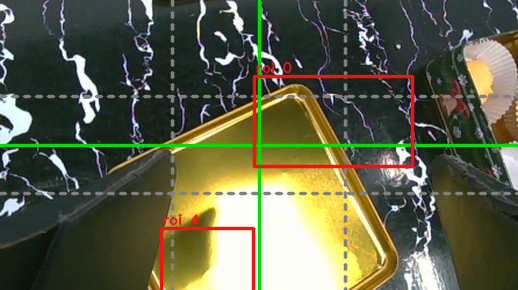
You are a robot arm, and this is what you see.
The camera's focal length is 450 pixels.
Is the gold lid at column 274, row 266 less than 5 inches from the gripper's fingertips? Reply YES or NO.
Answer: NO
